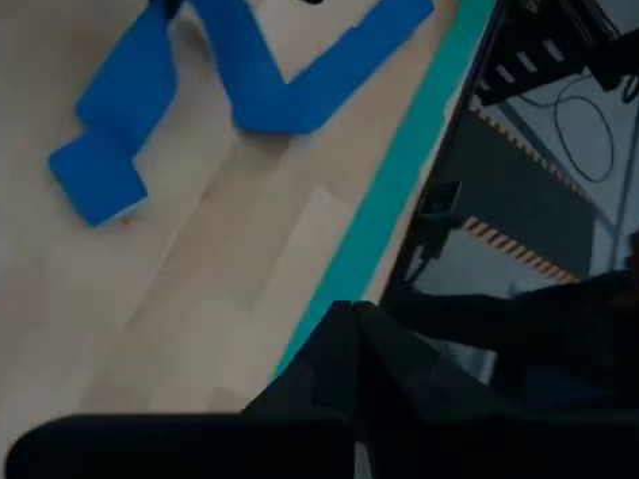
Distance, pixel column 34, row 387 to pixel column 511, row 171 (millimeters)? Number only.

1797

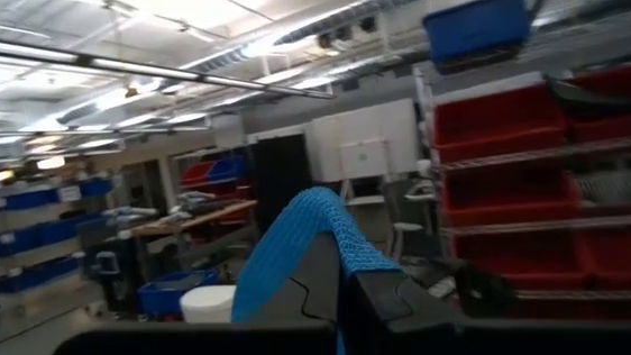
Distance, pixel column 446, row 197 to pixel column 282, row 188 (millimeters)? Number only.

3576

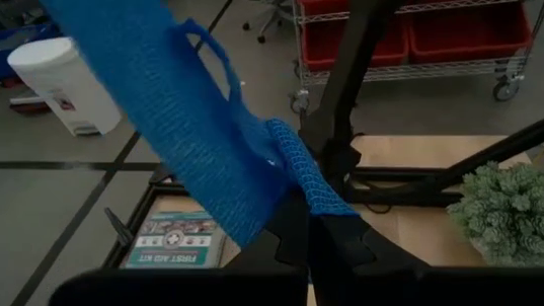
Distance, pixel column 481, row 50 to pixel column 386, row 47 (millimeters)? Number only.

468

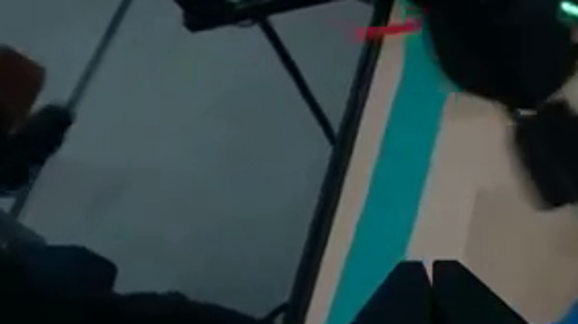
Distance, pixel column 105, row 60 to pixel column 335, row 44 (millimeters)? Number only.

1125

